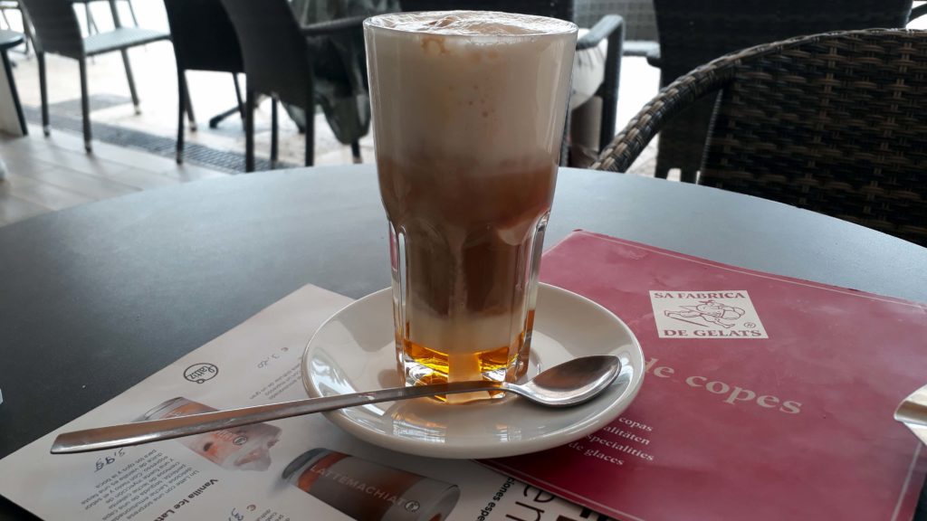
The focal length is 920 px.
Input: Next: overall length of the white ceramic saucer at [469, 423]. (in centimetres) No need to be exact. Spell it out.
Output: thirteen centimetres
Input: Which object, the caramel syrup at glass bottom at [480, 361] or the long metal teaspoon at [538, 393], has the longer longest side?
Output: the long metal teaspoon
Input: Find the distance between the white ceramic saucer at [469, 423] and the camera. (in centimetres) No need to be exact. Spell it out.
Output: thirty-four centimetres
